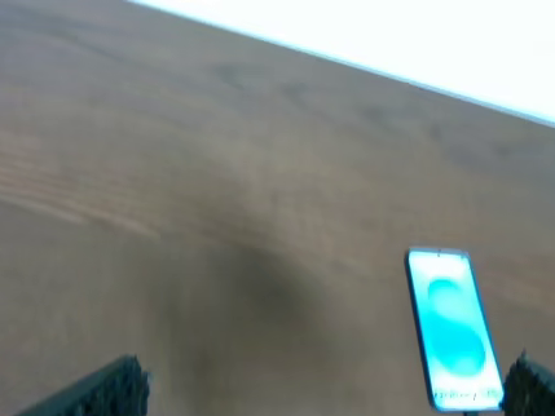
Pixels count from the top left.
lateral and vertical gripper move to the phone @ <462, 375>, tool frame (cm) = right: 12.0 and down: 20.9
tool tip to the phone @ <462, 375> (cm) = 32.1
